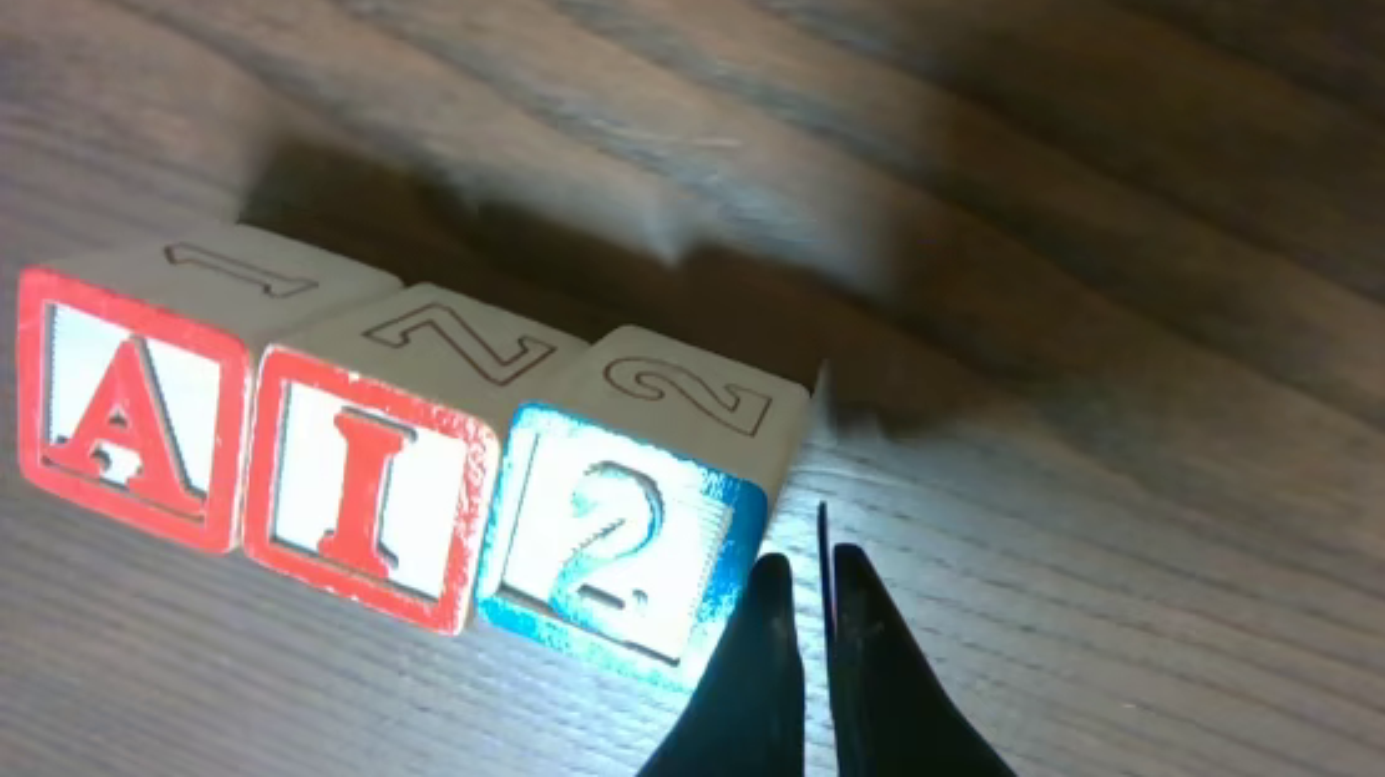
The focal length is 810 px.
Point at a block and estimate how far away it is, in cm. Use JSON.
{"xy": [153, 317], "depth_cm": 9.1}
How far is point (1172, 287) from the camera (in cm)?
10.1
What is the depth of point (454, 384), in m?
0.091
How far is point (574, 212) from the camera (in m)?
0.111
